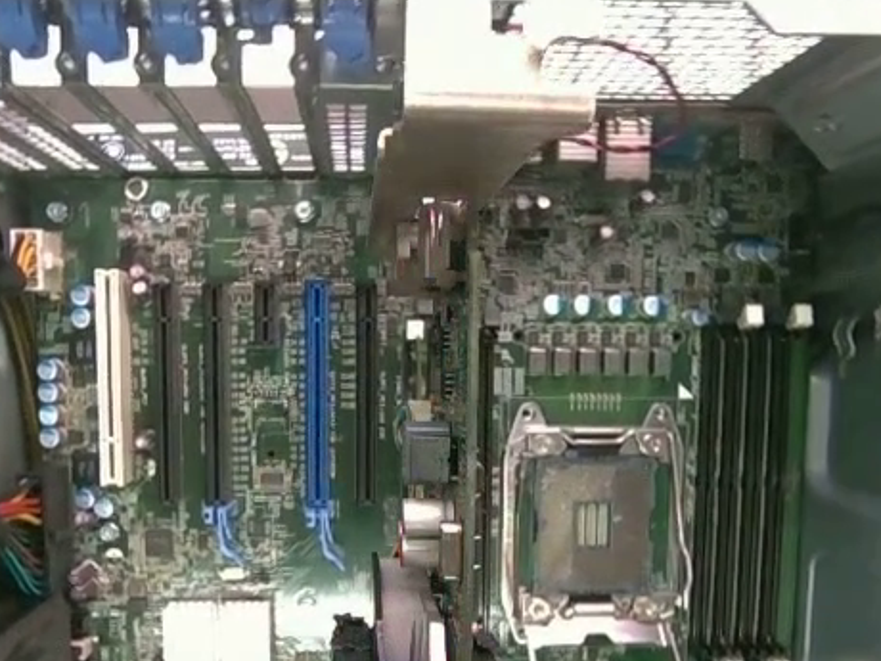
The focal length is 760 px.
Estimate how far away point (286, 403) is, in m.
0.312
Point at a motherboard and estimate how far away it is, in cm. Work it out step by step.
Pixel: (251, 397)
Opposite edges: (42, 428), (800, 438)
Span in the image = sqrt((800 - 42)^2 + (438 - 428)^2) = 758 px
Real span: about 31.6 cm
Distance = focal length * real span / span in the image = 760 * 31.6 / 758 = 31.7 cm
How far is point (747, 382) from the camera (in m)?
0.314
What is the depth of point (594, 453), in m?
0.315
